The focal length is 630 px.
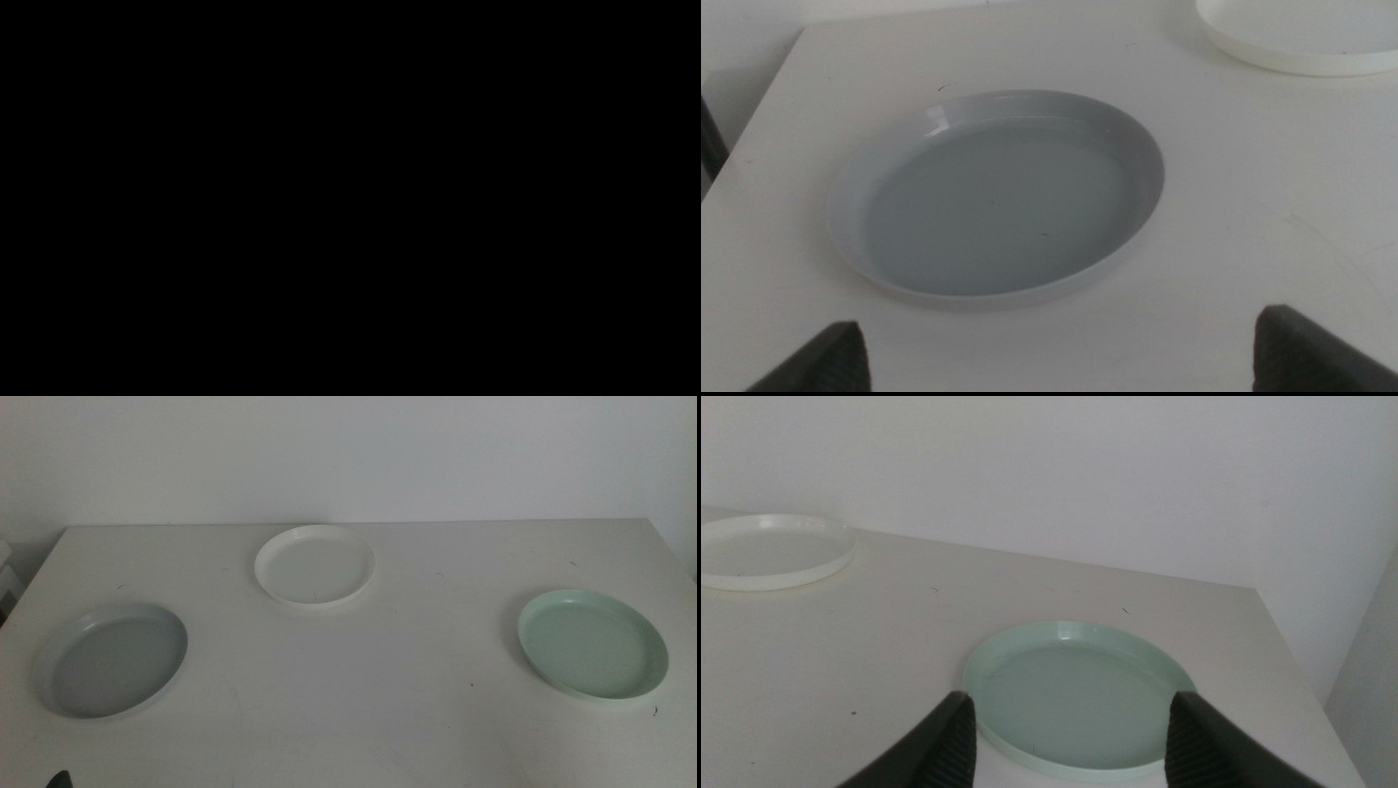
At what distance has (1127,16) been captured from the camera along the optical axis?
56.6 cm

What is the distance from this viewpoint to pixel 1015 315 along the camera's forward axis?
30.6 centimetres

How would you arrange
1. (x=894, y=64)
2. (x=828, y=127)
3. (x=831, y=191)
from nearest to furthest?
1. (x=831, y=191)
2. (x=828, y=127)
3. (x=894, y=64)

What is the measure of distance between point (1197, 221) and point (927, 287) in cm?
14.9

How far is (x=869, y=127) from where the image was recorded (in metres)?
0.458

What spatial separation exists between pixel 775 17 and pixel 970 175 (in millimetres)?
338

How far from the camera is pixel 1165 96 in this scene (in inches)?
17.73

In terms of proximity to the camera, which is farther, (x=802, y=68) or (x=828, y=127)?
(x=802, y=68)

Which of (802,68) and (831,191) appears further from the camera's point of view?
(802,68)

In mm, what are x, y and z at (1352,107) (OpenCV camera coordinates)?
(199, -58, 419)

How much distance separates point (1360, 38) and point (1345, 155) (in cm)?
16.0

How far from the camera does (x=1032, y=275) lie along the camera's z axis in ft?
1.060

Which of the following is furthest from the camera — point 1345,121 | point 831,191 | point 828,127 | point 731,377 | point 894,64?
point 894,64

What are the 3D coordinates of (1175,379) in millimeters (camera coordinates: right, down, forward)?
(53, 79, 271)

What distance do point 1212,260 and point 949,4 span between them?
401 mm

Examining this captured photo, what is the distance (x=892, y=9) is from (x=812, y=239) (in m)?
0.319

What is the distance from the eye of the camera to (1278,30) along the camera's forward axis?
51.4cm

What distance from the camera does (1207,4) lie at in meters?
0.549

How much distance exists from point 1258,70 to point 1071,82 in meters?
0.138

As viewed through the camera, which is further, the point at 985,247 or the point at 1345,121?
the point at 1345,121

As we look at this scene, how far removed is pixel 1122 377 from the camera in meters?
0.275

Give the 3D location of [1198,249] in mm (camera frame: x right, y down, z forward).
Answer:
(78, 28, 331)

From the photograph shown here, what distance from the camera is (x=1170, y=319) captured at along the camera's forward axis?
0.975ft
